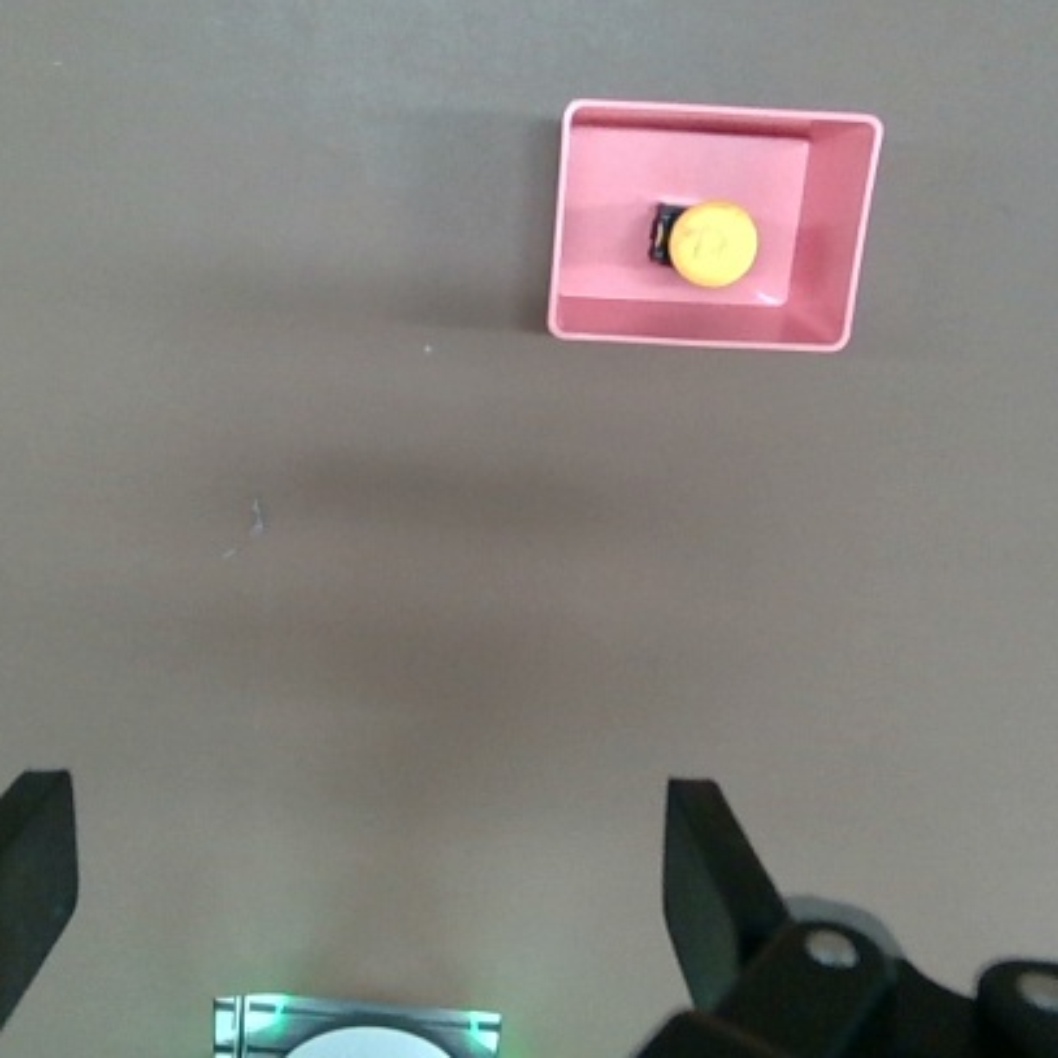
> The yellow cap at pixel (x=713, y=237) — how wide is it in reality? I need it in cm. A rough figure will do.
4 centimetres
